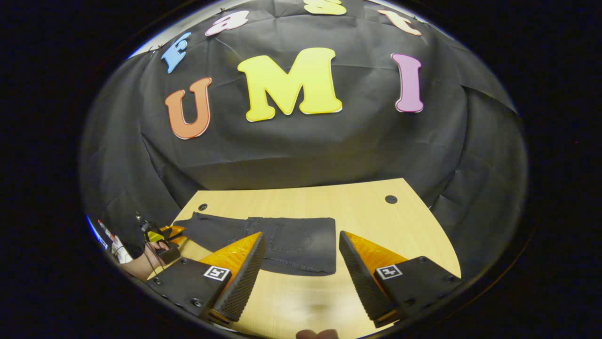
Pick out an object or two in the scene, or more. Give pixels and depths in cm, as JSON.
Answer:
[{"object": "jeans", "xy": [287, 242], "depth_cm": 41.5}, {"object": "table", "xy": [367, 216], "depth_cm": 48.6}]

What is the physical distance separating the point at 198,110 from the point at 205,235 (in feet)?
1.88

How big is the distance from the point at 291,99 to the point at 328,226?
0.50m

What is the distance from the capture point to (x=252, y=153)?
1.929 feet

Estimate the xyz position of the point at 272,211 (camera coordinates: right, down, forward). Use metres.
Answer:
(-0.118, 0.171, 0.575)

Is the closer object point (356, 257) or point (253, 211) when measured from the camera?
point (356, 257)

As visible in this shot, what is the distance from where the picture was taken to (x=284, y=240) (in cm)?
42.0

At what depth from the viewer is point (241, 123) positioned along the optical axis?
0.52m

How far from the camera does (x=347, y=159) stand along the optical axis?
59.7 cm

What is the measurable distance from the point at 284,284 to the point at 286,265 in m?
0.07

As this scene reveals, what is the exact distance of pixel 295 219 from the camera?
50.0 centimetres

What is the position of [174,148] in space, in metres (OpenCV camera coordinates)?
(-0.661, -0.148, 0.566)

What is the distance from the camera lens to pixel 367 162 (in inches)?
24.03

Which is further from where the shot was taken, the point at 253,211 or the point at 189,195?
the point at 189,195

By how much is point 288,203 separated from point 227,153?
0.35 metres

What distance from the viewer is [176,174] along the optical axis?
66.4 centimetres

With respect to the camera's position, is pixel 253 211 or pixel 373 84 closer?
pixel 373 84

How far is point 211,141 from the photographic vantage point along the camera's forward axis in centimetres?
55.4
